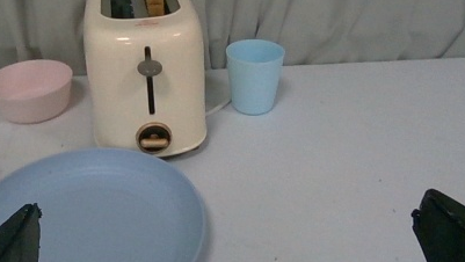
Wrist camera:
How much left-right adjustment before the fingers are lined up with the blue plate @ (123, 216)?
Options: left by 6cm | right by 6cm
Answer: left by 6cm
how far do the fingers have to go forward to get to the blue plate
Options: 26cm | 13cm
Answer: 26cm
